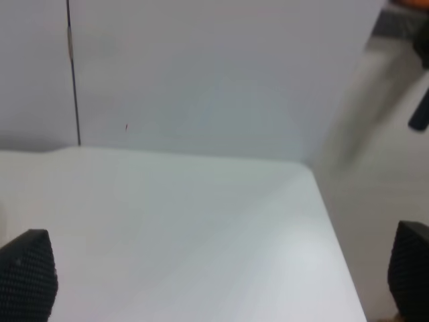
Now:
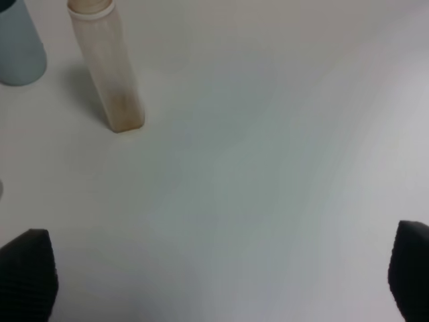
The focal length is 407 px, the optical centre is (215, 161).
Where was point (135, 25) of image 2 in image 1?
[31, 187]
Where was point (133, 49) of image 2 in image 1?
[25, 216]
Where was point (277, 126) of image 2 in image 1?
[169, 307]
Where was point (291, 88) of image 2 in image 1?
[184, 261]
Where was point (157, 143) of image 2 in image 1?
out of view
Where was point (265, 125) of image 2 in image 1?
[156, 307]
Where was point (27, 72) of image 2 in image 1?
out of view
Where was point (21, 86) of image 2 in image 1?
out of view
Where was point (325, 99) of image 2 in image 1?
[215, 274]
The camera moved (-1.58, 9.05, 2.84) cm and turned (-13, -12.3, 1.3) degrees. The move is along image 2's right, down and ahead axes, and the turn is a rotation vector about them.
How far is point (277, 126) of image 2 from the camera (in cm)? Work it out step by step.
Match in image 1: (169, 307)
Lens distortion: small
Without the rotation = (169, 307) rotated by (13, 12.3, -1.3) degrees = (259, 209)
Shift in y = 209 - 126 = 83 px
Pixels from centre = 209 - 161 = 48 px
Depth = (focal length * move down - pixels from centre * move ahead) / shift = (407 * 9.05 - 48 * 2.84) / 83 = (3683.35 - 136.32) / 83 = 3547.03 / 83 = 42.7 cm
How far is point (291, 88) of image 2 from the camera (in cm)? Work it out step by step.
Match in image 1: (184, 261)
Lens distortion: small
Without the rotation = (184, 261) rotated by (13, 12.3, -1.3) degrees = (273, 166)
Shift in y = 166 - 88 = 78 px
Pixels from centre = 166 - 161 = 5 px
Depth = (focal length * move down - pixels from centre * move ahead) / shift = (407 * 9.05 - 5 * 2.84) / 78 = (3683.35 - 14.2) / 78 = 3669.15 / 78 = 47.0 cm
